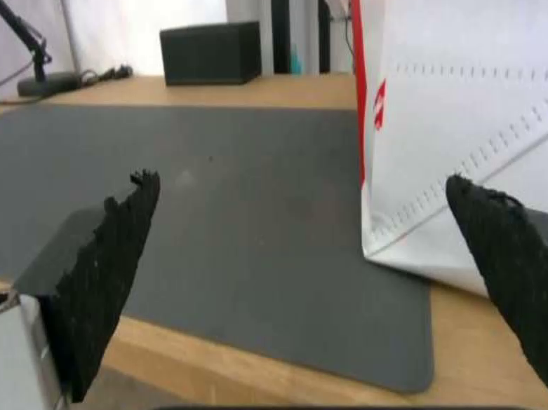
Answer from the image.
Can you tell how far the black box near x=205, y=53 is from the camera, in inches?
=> Roughly 29.7 in from the viewpoint.
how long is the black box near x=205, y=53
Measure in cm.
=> Looks like 22.9 cm.
